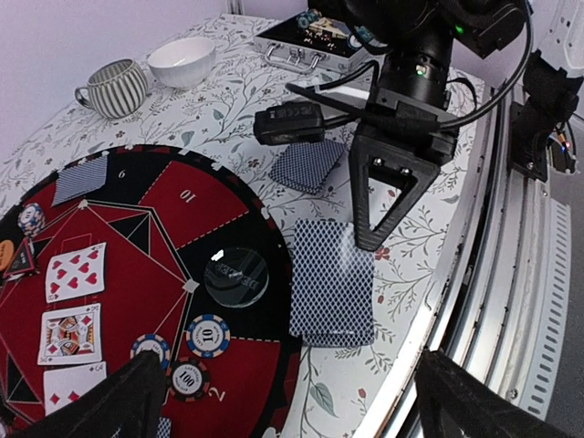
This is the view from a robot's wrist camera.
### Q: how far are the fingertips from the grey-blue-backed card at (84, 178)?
41.2 cm

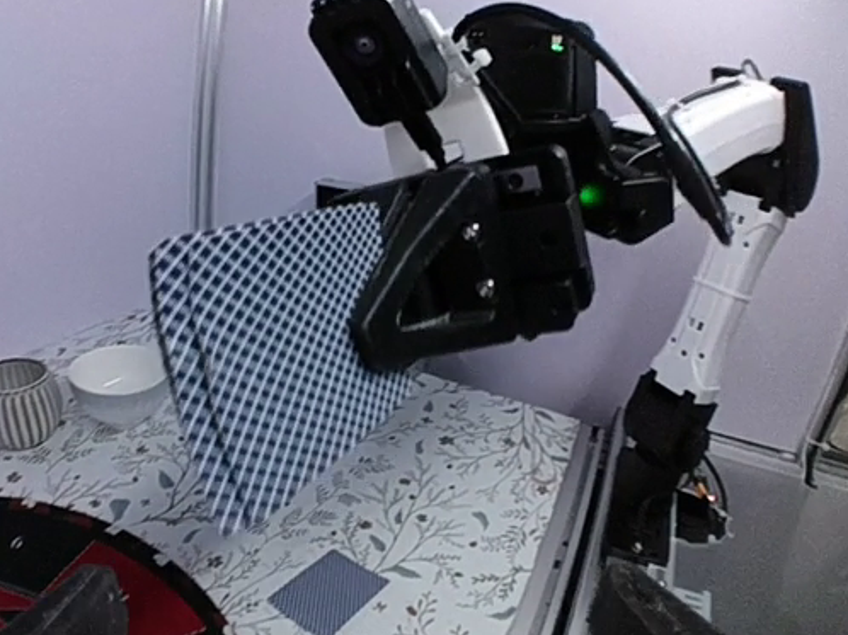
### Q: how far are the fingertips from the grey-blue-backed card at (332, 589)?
38.4 cm

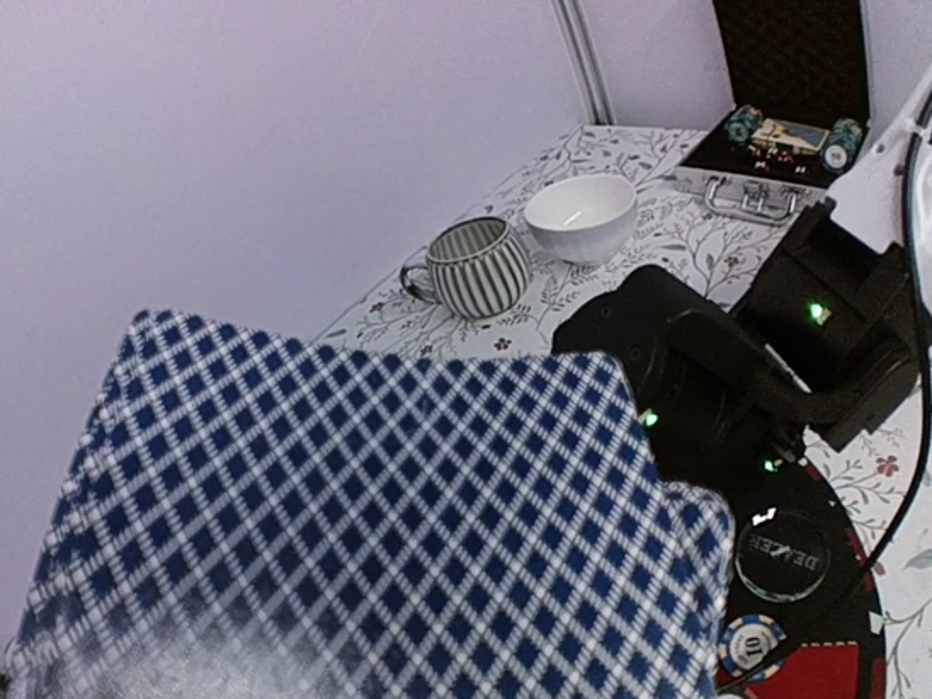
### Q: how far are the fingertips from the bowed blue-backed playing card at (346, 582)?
5.6 cm

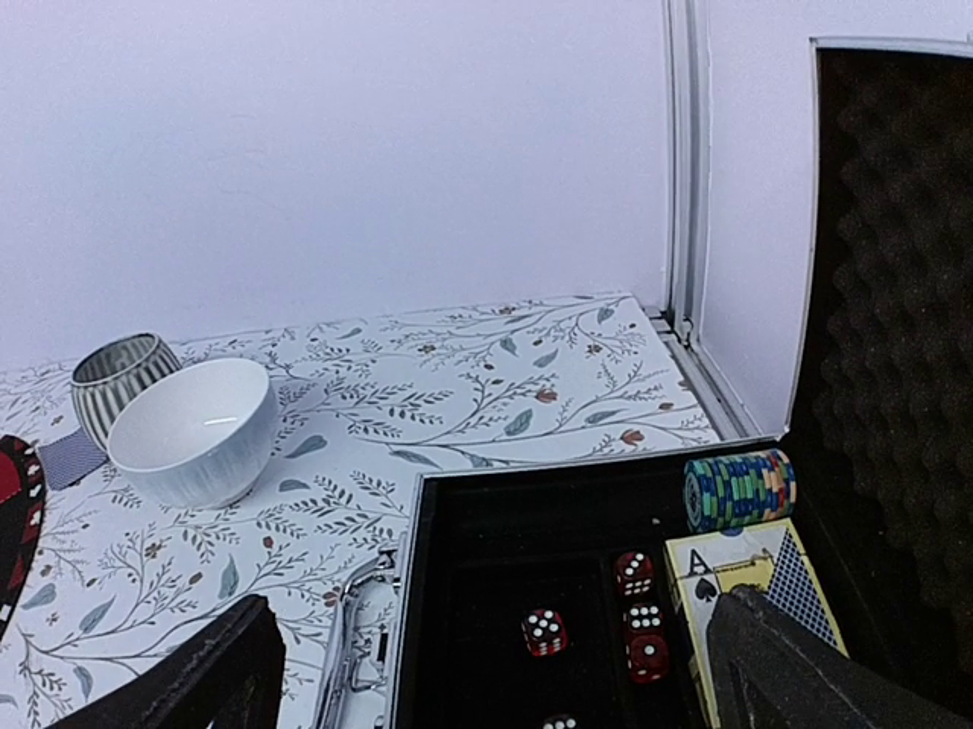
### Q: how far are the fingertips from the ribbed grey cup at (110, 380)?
34.9 cm

